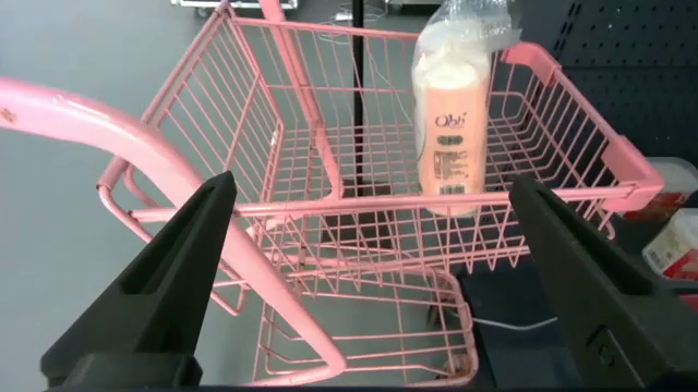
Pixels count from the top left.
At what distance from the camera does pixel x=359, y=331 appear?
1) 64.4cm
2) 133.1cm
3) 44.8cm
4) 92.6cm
4
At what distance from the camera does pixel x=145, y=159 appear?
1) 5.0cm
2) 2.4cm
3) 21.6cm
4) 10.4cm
3
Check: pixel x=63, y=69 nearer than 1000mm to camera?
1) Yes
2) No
2
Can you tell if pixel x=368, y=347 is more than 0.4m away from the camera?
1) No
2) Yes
2
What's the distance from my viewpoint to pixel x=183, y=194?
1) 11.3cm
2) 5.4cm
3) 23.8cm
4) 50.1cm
3
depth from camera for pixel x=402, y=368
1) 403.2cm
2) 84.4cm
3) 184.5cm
2
